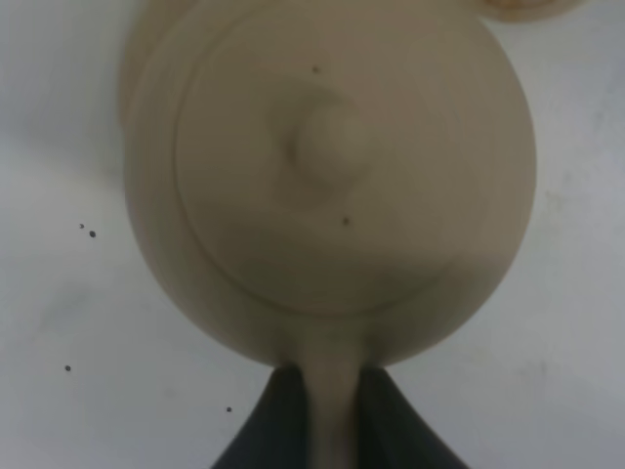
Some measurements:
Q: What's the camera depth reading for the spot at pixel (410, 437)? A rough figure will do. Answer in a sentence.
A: The camera is separated from the spot at pixel (410, 437) by 9 cm.
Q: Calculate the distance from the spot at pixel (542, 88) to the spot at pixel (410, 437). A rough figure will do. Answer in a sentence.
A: The estimated distance from the spot at pixel (410, 437) to the spot at pixel (542, 88) is 18 cm.
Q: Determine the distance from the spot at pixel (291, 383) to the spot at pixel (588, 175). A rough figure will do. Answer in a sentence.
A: Going straight from the spot at pixel (291, 383) to the spot at pixel (588, 175) covers 18 cm.
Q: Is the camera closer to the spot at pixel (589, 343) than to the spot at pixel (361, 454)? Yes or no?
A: no
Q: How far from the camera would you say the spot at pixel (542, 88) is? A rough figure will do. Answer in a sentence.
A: The estimated depth of the spot at pixel (542, 88) from the camera is 23 cm.
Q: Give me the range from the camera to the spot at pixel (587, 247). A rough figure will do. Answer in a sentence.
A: The image puts the spot at pixel (587, 247) at a depth of 25 cm.
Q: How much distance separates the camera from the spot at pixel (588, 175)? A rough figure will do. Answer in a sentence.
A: In camera coordinates, the spot at pixel (588, 175) has a depth of 24 cm.
